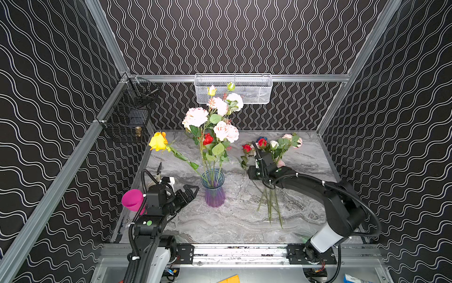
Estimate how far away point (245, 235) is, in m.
0.81
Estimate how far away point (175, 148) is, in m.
1.14
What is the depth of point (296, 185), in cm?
59.1
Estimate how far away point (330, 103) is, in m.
1.08
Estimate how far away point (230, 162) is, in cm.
106.2
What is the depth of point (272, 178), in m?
0.68
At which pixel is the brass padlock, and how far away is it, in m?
(138, 128), 0.834 m
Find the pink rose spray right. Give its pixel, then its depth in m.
(293, 139), 1.066 m
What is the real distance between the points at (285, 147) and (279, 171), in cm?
43.4
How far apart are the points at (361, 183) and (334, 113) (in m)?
0.46
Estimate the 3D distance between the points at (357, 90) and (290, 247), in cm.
84.7
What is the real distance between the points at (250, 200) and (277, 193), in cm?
15.4
